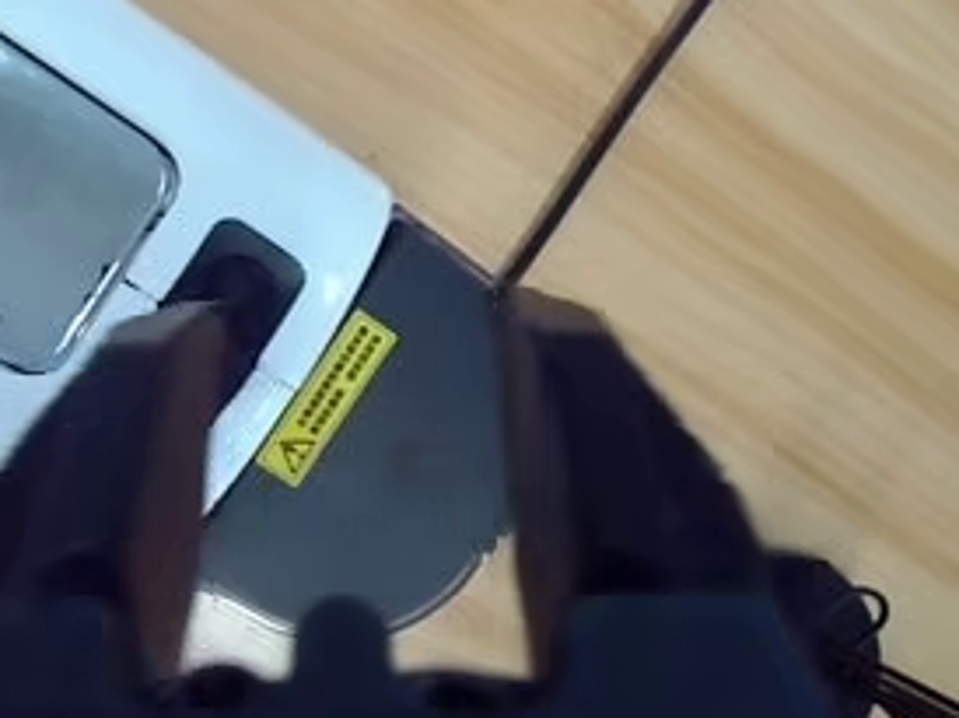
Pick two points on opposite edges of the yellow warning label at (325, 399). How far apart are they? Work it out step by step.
Actual span ≈ 4.4 cm
Endpoints: (276, 474), (377, 323)
Span in pixels = √((377 - 276)² + (474 - 323)²) = 182 px
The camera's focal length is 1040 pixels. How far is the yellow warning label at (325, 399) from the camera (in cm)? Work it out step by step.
Distance from the camera = focal length · actual span / span in pixels = 1040 · 4.4 / 182 = 25.1 cm
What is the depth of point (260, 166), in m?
0.201
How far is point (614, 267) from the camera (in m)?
0.440
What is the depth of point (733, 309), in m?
0.452
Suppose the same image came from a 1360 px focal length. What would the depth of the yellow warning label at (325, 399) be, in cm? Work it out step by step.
Distance from the camera = focal length · actual span / span in pixels = 1360 · 4.4 / 182 = 32.9 cm
